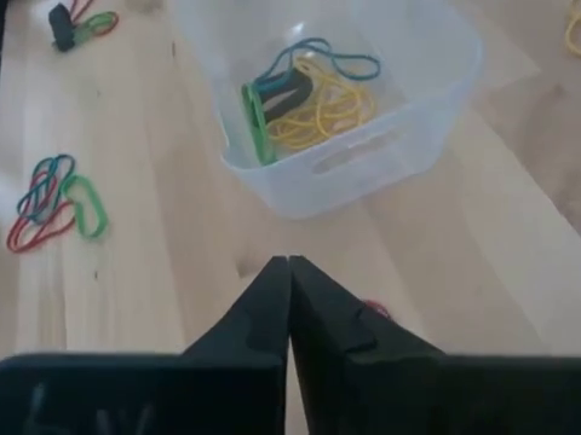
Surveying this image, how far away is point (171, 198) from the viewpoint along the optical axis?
0.994 feet

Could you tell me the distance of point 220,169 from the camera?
304mm

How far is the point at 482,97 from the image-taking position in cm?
27.6

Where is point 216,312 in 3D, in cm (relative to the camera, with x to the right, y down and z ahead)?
(-4.9, 6.2, 25.4)

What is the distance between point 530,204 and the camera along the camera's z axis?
238mm

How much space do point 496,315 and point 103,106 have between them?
0.370m

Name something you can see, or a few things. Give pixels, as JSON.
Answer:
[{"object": "red band", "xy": [373, 309]}]

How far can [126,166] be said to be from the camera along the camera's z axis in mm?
331

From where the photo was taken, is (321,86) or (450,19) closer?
(450,19)

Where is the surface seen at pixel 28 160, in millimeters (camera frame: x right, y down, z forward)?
(-264, -58, 370)

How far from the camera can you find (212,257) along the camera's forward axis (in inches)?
10.70

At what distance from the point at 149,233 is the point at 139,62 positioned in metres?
0.202

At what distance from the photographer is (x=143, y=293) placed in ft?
0.895

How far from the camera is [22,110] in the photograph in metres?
0.410

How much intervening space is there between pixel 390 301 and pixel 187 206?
16.1 centimetres

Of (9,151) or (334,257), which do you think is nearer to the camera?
(334,257)

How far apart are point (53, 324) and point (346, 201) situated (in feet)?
0.767
